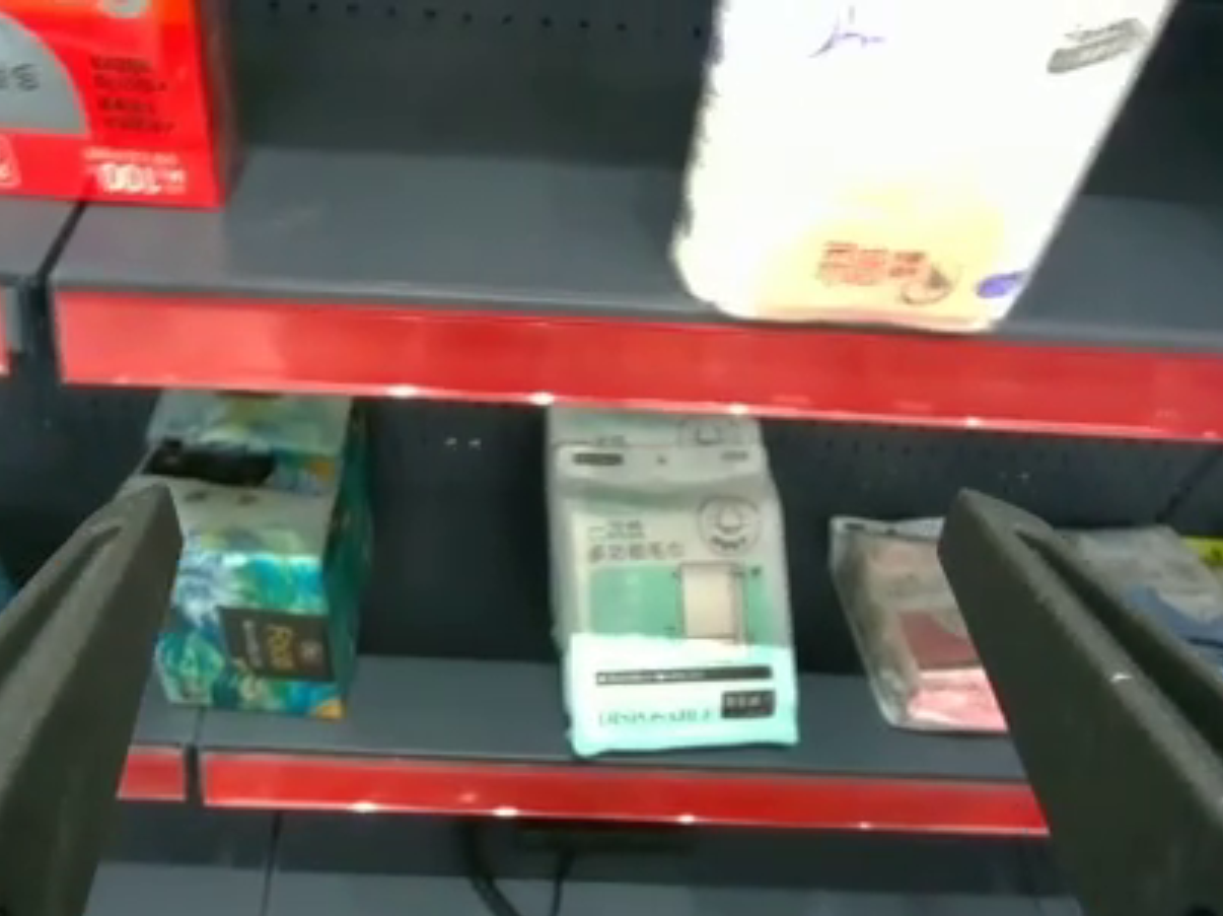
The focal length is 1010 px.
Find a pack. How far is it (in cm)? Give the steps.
Location: (905, 153)
Endpoints: (686, 165), (1090, 165)
Size in the image = 1090 - 686 = 404 px
Physical size ~ 15.9 cm
Depth = focal length * physical size / size in the image = 1010 * 15.9 / 404 = 39.8 cm
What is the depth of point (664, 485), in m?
0.739
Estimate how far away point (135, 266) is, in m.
0.433
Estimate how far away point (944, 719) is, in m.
0.761
